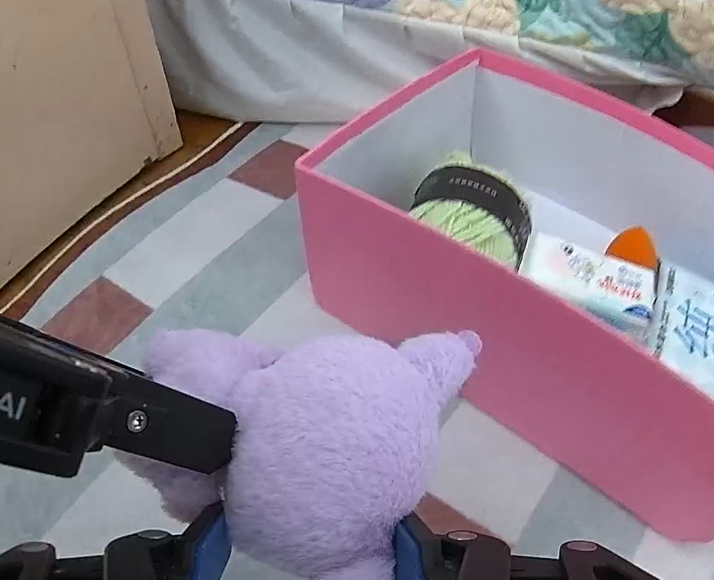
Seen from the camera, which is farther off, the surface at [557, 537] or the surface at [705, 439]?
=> surface at [557, 537]
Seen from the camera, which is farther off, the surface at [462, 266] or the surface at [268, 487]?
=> surface at [462, 266]
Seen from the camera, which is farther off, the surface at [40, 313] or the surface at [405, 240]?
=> surface at [40, 313]
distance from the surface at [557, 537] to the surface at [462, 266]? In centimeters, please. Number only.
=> 14.9
